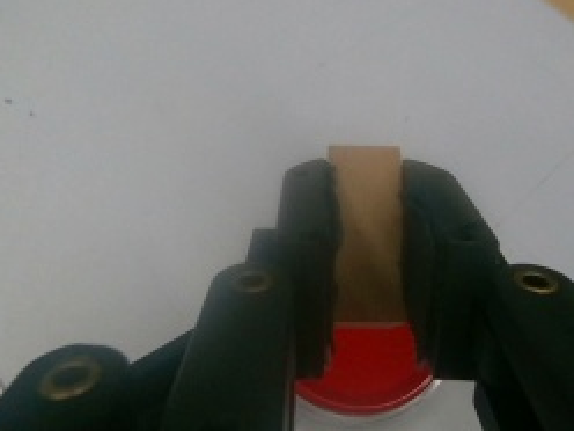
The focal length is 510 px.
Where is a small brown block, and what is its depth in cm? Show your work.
Position in the image: (366, 165)
Edge pixels: (365, 146), (370, 322)
Size in pixels = √((370 − 365)² + (322 − 146)²) = 176 px
Real size ≈ 3.6 cm
Distance = focal length × real size ÷ size in pixels = 510 × 3.6 ÷ 176 = 10.4 cm
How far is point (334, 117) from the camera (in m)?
0.25
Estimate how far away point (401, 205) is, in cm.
9.9
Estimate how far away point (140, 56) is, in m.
0.25
